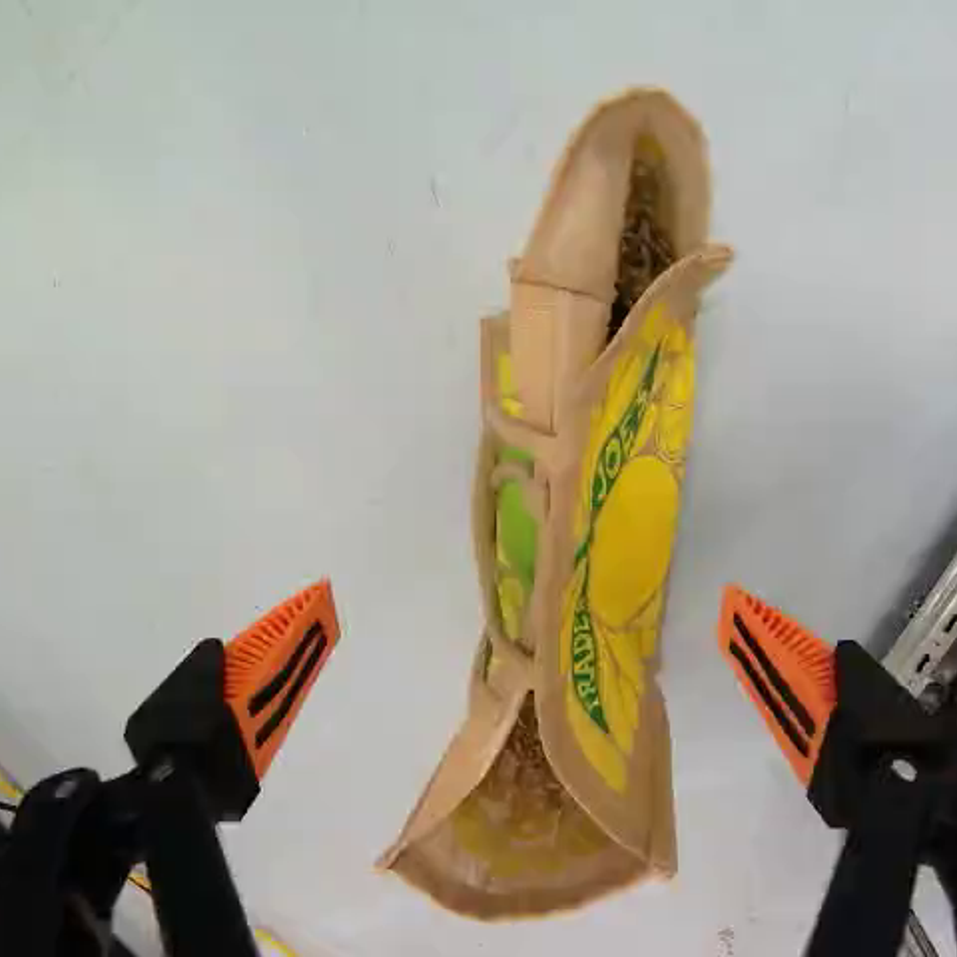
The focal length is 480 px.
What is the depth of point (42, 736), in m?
0.76
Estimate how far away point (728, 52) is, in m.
0.43
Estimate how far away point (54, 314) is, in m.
0.57
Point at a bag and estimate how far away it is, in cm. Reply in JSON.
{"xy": [631, 539], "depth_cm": 42.0}
